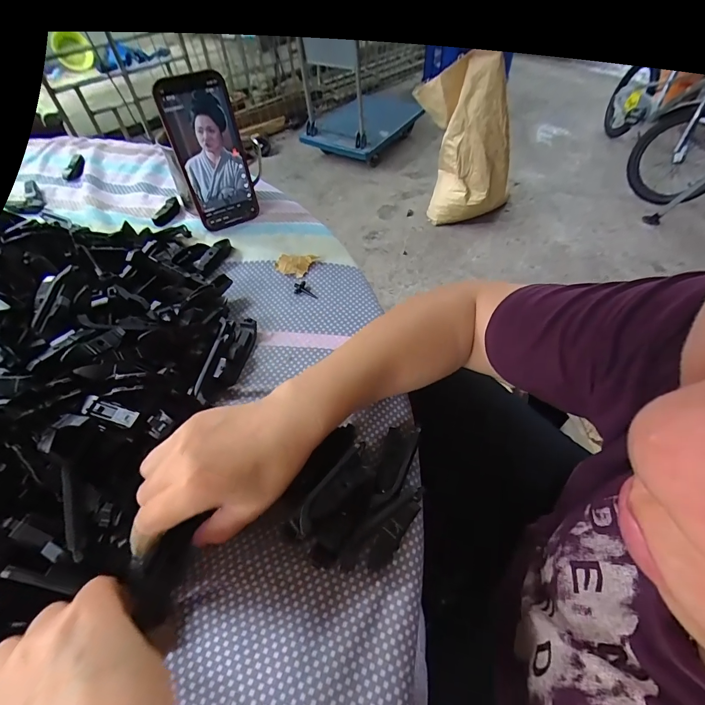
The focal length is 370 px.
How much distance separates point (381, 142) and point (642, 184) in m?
1.481

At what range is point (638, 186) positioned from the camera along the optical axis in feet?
6.692

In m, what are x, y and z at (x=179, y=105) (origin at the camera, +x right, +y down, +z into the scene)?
(-0.184, -0.264, 0.397)

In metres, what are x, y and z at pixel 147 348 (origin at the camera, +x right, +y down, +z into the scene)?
(-0.172, -0.003, 0.312)

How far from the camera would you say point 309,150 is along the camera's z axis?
2.254m

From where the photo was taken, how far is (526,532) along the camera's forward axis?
425 mm

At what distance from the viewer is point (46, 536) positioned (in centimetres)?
22.6

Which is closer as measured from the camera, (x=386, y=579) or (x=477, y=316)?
(x=386, y=579)

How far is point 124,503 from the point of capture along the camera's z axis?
24.4 centimetres

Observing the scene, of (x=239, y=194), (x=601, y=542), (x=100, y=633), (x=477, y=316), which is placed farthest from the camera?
(x=239, y=194)

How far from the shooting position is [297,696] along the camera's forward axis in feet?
0.688

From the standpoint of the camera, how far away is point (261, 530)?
0.866ft

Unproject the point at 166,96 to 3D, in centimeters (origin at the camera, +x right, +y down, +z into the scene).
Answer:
(-19.5, -26.8, 39.1)

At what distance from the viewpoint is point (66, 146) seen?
0.646 m

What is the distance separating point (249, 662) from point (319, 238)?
0.416m

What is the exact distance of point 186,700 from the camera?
0.211 m

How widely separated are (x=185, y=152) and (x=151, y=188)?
163mm

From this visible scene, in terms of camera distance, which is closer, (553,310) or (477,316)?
(553,310)

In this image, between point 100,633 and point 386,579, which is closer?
point 100,633

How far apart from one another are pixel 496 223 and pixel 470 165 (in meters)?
0.350

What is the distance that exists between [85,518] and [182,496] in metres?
0.078

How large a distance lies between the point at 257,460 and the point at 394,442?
0.392ft

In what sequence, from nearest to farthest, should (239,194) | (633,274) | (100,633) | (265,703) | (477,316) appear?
1. (100,633)
2. (265,703)
3. (477,316)
4. (239,194)
5. (633,274)
